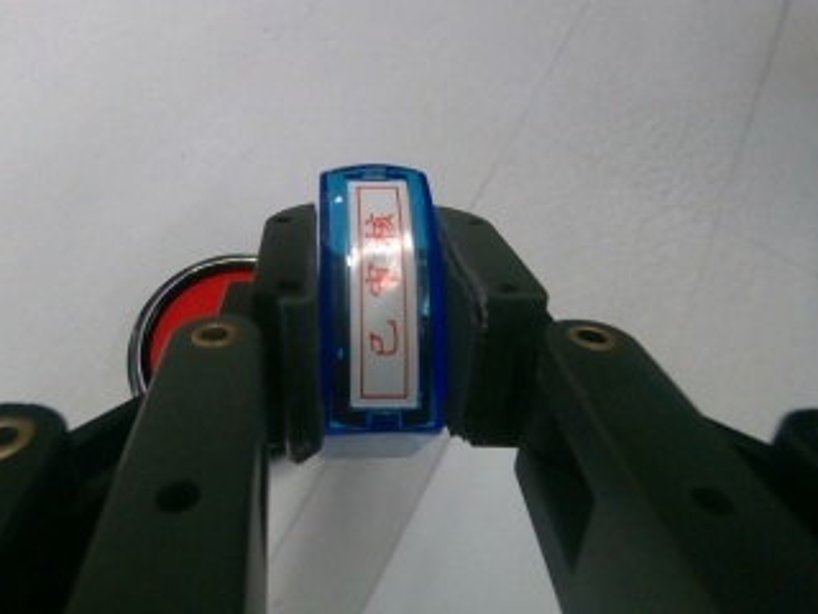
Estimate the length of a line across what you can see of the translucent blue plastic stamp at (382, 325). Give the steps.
Physical size ≈ 5.0 cm
Edges: (382, 167), (382, 431)
Apparent size = 431 − 167 = 264 px
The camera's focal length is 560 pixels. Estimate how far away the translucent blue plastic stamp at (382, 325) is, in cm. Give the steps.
Distance = focal length × physical size ÷ apparent size = 560 × 5.0 ÷ 264 = 10.6 cm
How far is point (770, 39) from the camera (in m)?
0.282
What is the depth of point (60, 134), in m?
0.212
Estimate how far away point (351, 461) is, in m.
0.174
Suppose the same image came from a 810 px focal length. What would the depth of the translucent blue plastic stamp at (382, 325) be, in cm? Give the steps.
Distance = focal length × physical size ÷ apparent size = 810 × 5.0 ÷ 264 = 15.3 cm
